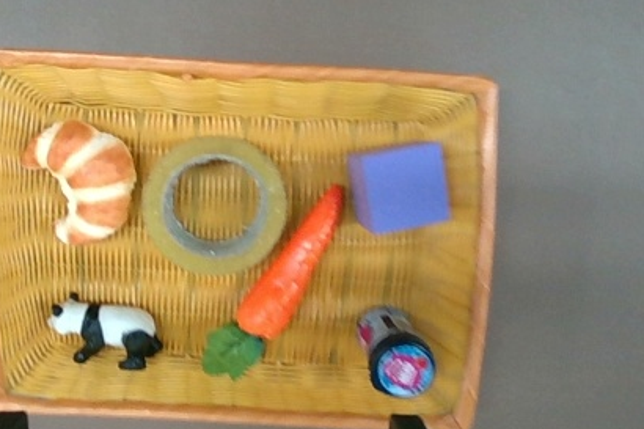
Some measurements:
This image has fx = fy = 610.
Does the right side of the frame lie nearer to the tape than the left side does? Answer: no
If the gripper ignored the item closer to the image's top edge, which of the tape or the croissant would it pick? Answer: the tape
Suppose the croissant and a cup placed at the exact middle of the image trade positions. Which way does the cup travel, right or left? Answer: left
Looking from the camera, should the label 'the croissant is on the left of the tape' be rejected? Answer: no
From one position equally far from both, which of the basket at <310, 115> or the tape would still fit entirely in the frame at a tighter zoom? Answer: the tape
